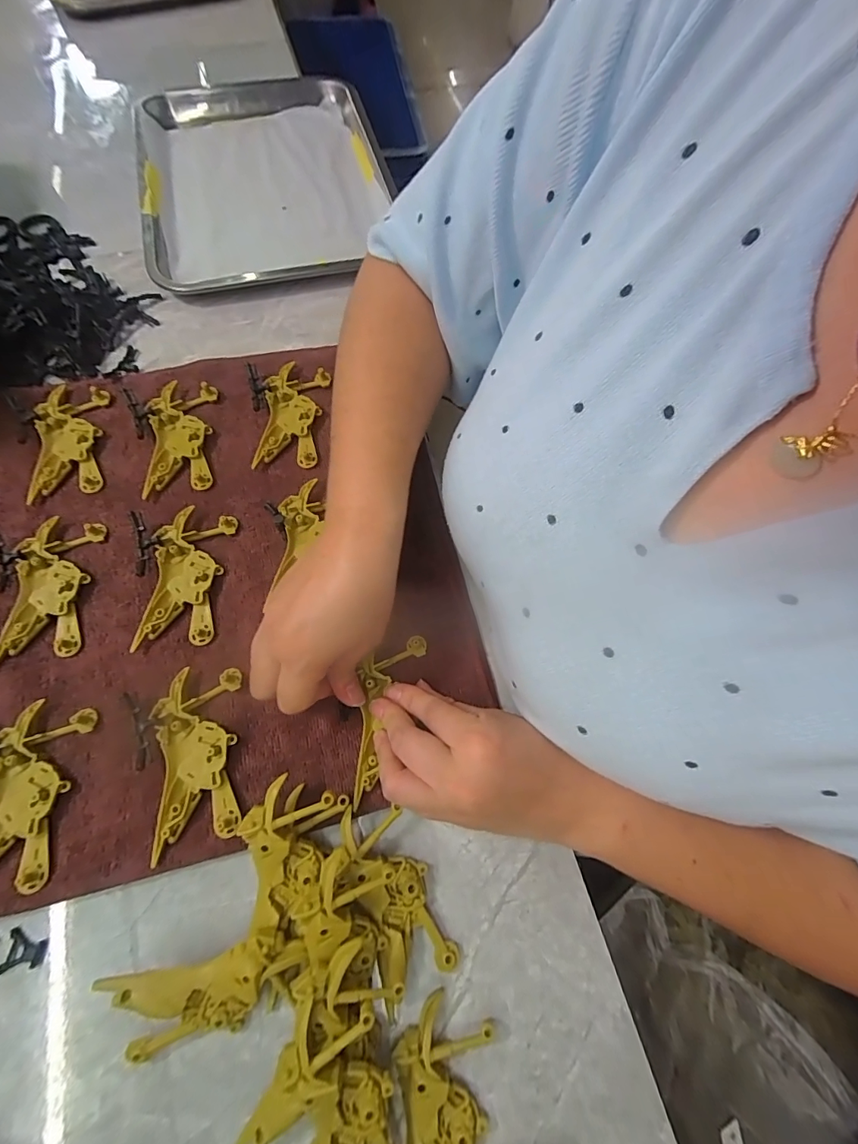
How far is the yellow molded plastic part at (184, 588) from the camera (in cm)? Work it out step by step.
Endpoints: (234, 517), (132, 653)
Real size ≈ 12.2 cm
Apparent size = √((234 − 132)² + (653 − 517)²) = 170 px
Focal length ≈ 430 px
Distance from the camera = focal length × real size / apparent size = 430 × 12.2 / 170 = 30.9 cm
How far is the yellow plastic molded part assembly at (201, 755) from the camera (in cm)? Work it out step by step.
Endpoints: (234, 669), (152, 868)
Real size ≈ 13.5 cm
Apparent size = √((234 − 152)² + (868 − 669)²) = 215 px
Distance from the camera = focal length × real size / apparent size = 430 × 13.5 / 215 = 27.0 cm
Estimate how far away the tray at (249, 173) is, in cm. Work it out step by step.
Endpoints: (138, 186), (394, 186)
Real size ≈ 28.4 cm
Apparent size = 394 − 138 = 256 px
Distance from the camera = focal length × real size / apparent size = 430 × 28.4 / 256 = 47.7 cm
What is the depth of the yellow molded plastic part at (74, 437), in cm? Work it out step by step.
Endpoints: (58, 385), (49, 495)
Real size ≈ 8.9 cm
Apparent size = √((58 − 49)² + (495 − 385)²) = 110 px
Distance from the camera = focal length × real size / apparent size = 430 × 8.9 / 110 = 34.8 cm
